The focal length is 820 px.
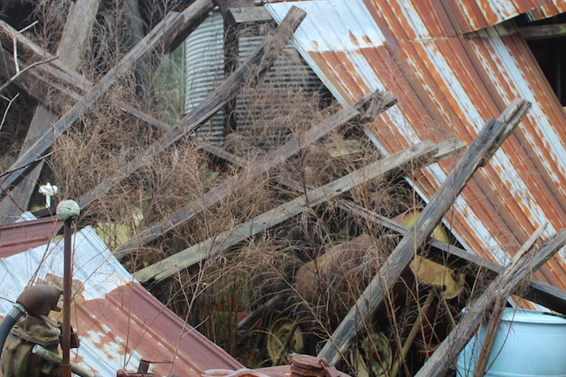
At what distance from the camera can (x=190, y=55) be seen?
44.6 feet

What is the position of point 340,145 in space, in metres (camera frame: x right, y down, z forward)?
(0.44, -0.34, 6.33)

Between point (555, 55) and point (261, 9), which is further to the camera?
point (555, 55)

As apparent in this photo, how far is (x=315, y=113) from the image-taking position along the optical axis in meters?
6.57

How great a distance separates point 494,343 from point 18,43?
556 centimetres

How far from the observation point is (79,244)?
5578mm

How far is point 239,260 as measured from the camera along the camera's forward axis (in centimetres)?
567

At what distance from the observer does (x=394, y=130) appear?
6.80 metres

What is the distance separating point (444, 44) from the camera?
8.15 metres

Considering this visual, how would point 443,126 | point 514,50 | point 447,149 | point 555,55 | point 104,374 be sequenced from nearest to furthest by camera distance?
1. point 104,374
2. point 447,149
3. point 443,126
4. point 514,50
5. point 555,55

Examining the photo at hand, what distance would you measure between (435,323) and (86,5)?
199 inches

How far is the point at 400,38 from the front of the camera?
786cm

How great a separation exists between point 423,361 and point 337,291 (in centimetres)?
96

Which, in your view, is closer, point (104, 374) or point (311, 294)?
point (104, 374)

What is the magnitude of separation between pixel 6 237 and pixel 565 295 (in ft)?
12.1

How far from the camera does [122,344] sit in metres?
4.72

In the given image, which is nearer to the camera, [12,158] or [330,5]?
[330,5]

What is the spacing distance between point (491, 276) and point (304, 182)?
1.48 metres

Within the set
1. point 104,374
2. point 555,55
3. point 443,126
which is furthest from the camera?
point 555,55

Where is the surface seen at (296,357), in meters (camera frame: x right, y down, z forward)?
(0.05, 0.63, 3.05)

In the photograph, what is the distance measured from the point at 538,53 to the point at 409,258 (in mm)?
6758

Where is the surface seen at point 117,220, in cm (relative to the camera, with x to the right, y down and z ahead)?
(-123, 24, 611)

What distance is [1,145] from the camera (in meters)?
10.3
